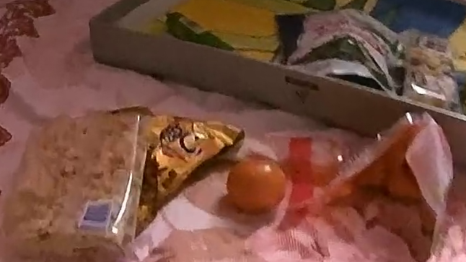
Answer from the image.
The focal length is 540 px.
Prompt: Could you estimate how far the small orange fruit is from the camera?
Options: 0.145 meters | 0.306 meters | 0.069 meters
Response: 0.306 meters

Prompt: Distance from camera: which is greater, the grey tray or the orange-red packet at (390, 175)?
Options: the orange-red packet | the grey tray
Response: the grey tray

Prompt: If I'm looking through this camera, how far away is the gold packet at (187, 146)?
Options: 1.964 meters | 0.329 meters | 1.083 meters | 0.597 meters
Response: 0.329 meters

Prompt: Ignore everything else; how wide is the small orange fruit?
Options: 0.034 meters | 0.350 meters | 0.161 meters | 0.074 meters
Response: 0.034 meters

